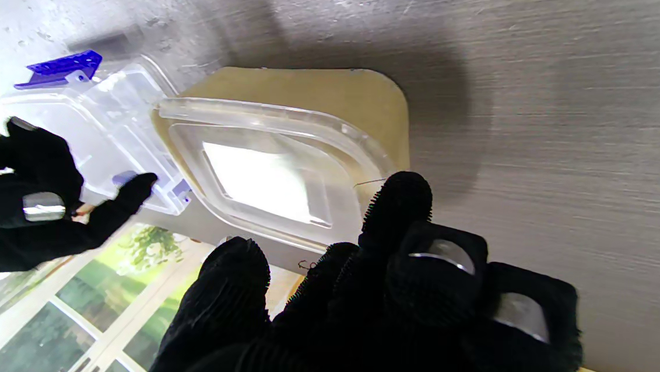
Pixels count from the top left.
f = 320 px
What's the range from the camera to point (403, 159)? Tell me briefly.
The camera is separated from point (403, 159) by 0.174 metres.
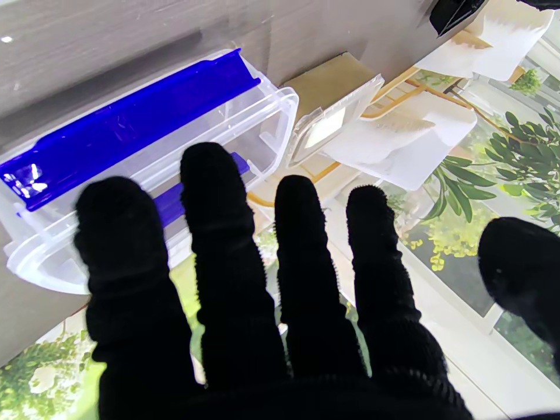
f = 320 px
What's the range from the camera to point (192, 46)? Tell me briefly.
The camera is separated from point (192, 46) by 0.223 metres.
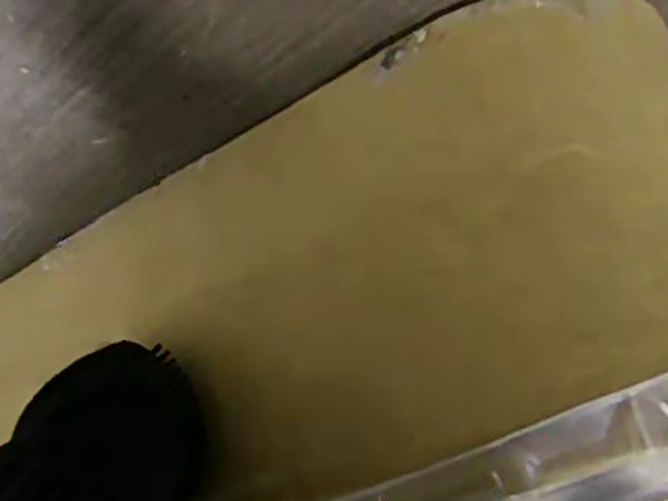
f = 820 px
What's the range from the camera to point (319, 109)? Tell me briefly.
The camera is separated from point (319, 109) by 0.095 metres.
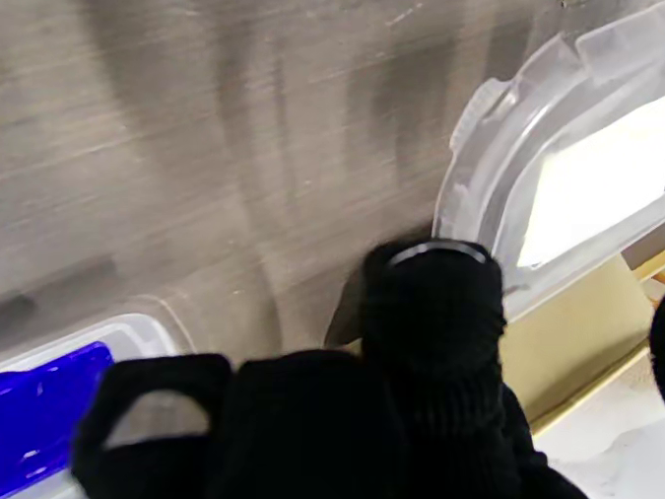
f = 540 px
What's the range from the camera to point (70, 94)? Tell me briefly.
The camera is separated from point (70, 94) by 0.126 metres.
